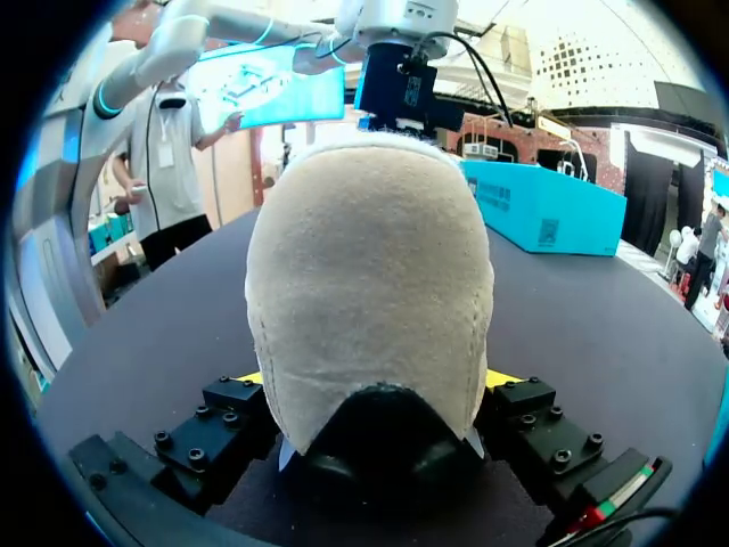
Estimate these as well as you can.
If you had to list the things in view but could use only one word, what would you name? Box
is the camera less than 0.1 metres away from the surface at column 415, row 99 Nope
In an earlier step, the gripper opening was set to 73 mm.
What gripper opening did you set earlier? I set the gripper opening to 73 mm.
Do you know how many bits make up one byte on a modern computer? Eight bits
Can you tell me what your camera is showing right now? A rounded beige item with stitched edges is right in front of my black gripper, with a white robot arm, a turquoise box and some people behind it.
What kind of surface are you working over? I'm working over a dark grey tabletop.
